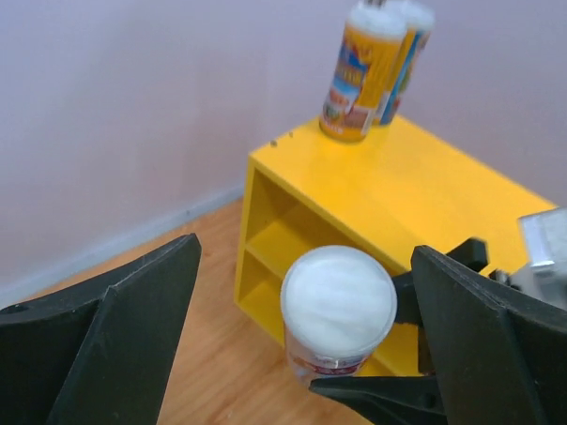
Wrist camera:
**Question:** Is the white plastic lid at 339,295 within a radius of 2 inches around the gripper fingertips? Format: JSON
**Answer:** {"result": false}

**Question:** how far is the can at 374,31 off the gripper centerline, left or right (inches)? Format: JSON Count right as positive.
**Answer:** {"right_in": 2.5}

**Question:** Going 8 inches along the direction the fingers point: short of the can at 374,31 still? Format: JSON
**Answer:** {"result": true}

